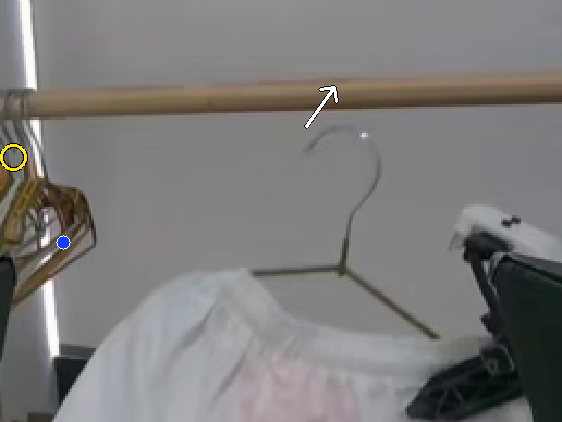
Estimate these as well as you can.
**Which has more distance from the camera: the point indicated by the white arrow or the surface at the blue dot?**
surface at the blue dot

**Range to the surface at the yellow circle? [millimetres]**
734

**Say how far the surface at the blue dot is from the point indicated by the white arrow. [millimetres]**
356

